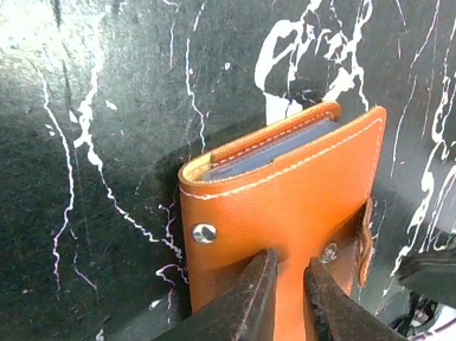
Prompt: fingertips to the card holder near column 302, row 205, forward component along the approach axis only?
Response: Looks like 0.4 inches.

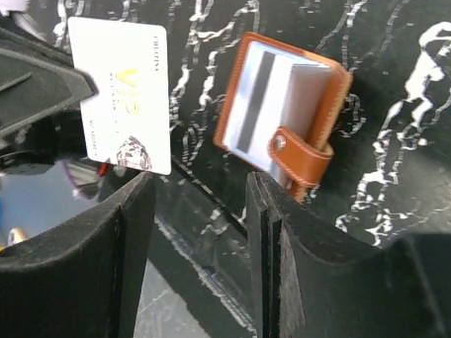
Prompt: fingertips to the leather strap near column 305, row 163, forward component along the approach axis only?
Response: Looks like 1.6 inches.

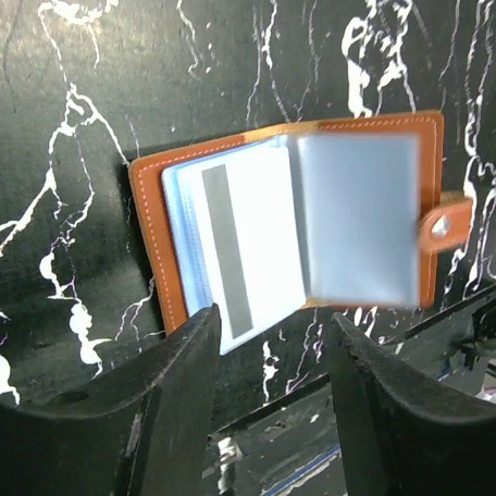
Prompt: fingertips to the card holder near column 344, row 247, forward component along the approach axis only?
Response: Looks like 2.5 inches.

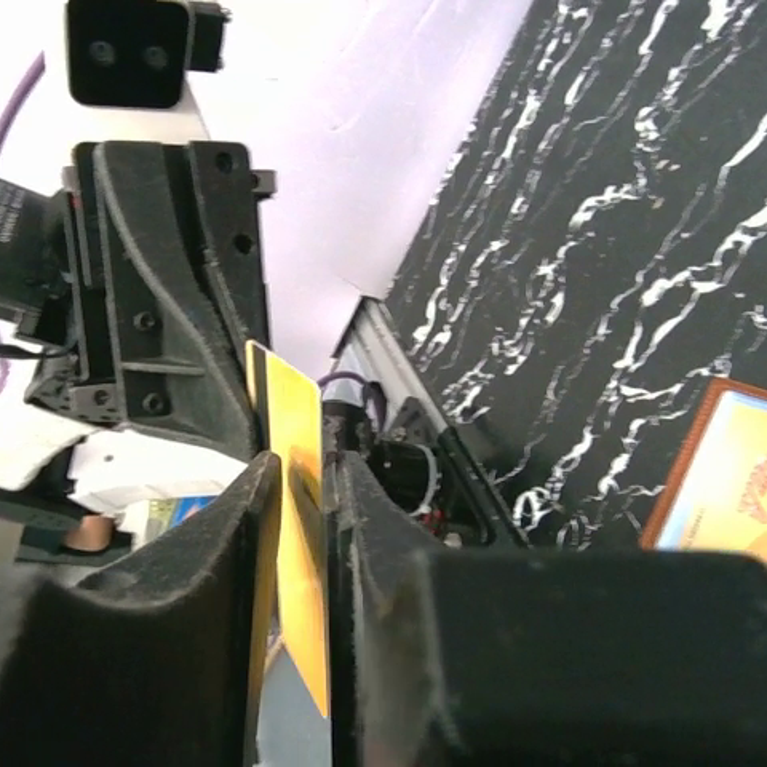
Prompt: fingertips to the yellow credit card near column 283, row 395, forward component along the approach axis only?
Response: Looks like 0.5 inches.

